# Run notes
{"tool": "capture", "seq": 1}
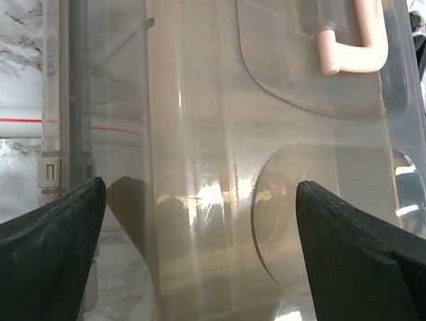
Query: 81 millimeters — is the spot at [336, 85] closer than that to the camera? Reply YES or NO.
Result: NO.
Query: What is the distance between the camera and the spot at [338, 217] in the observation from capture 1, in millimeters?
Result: 102 millimeters.
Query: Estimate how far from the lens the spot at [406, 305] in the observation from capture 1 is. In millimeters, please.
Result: 66 millimeters.
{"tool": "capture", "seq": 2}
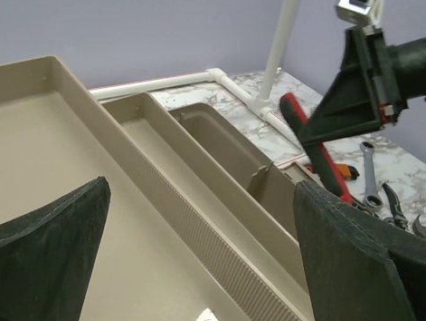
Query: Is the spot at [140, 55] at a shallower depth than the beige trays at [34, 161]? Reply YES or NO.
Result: NO.
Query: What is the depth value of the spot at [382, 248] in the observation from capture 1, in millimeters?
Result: 79 millimeters.
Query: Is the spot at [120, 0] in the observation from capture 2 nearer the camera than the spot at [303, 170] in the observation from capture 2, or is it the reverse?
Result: The spot at [303, 170] in the observation from capture 2.
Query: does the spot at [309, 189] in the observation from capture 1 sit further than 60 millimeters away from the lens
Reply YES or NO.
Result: YES.
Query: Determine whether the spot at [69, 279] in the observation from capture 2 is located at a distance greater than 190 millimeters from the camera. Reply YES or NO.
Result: NO.
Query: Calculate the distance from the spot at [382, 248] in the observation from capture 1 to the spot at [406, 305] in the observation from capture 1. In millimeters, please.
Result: 15 millimeters.
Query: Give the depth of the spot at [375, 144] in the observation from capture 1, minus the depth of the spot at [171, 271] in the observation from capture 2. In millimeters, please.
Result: -40 millimeters.
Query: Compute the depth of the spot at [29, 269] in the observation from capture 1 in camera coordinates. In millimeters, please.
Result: 89 millimeters.
